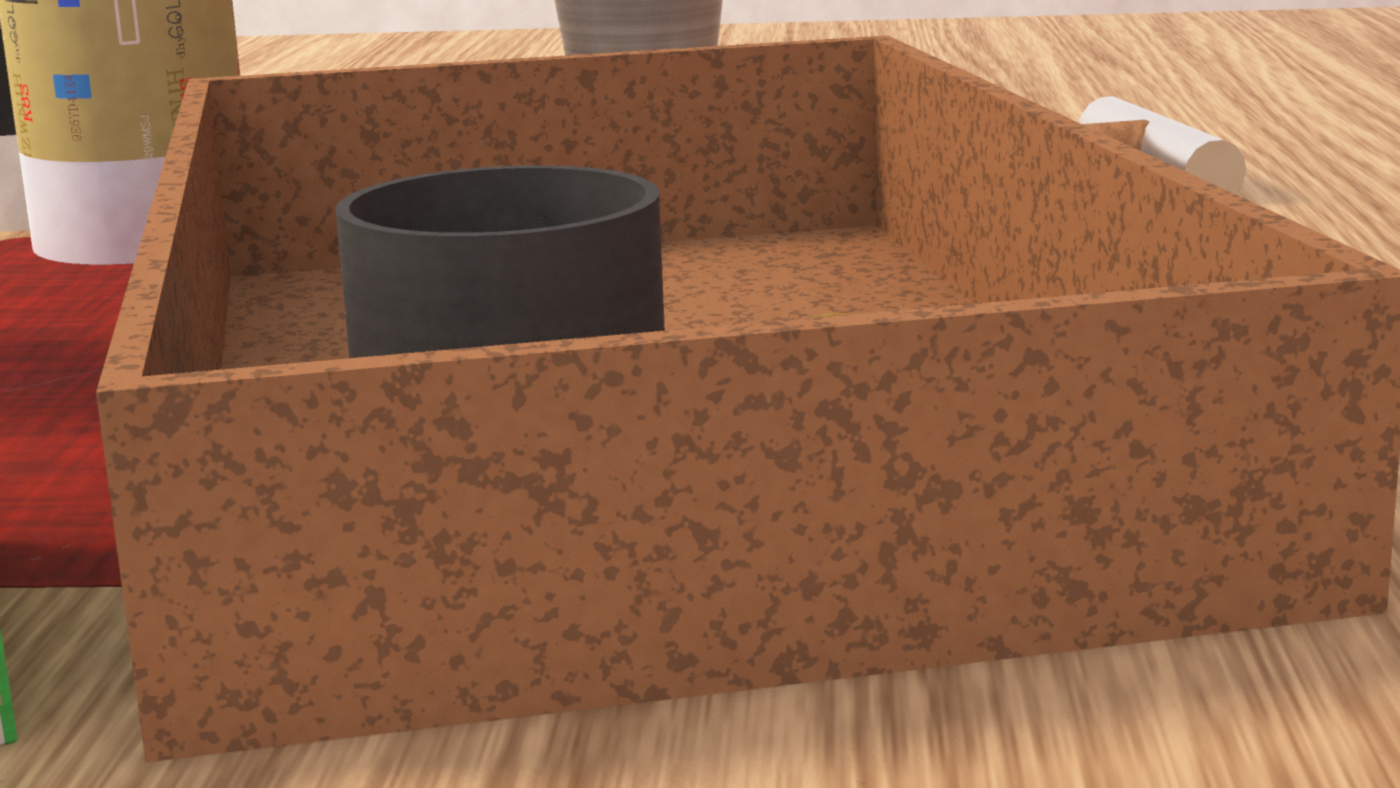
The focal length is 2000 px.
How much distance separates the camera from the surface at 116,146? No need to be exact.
758 mm
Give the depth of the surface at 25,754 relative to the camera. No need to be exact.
392 mm
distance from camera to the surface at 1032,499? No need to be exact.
407 mm
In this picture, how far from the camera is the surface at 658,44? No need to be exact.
875 mm
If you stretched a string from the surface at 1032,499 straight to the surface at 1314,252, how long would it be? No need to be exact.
88 mm
